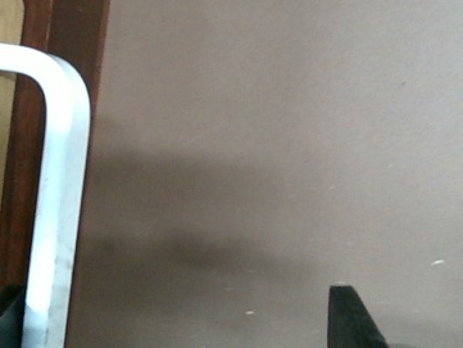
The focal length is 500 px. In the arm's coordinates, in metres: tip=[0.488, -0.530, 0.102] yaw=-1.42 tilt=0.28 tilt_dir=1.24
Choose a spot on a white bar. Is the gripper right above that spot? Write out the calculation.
White bar: pixel (62, 234)
Where the gripper would land: (245, 244)
Error right in the picture ≈ -0.022 m
Error up in the picture ≈ 0.031 m
Picture right, in the arm's axes = (cos(yaw), sin(yaw)) = (cos(-1.42), sin(-1.42)) = (0.150, -0.989)
Picture up, in the arm's axes = (-sin(yaw), cos(yaw)) = (0.989, 0.150)
Move = error right × picture right + error up × picture up = -0.022 × (0.150, -0.989) + 0.031 × (0.989, 0.150) = (0.027, 0.026) m
Target = tip + move = (0.488, -0.530) + (0.027, 0.026) = (0.515, -0.504) m
Length of the move = √(0.027² + 0.026²) = 0.037 m
Lined up (within 0.02 m)? 0.037 ≥ 0.02, so no
